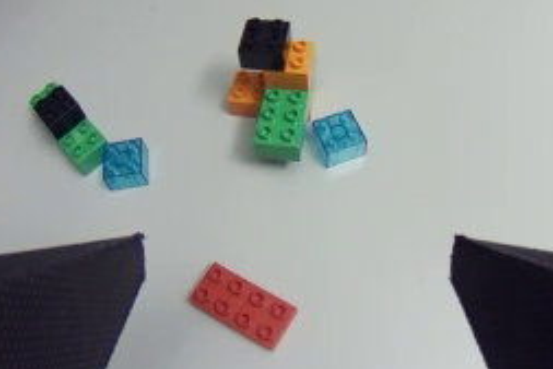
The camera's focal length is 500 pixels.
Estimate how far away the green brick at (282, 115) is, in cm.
36.1
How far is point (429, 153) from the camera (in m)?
0.365
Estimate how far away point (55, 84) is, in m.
0.389
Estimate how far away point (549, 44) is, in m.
0.428
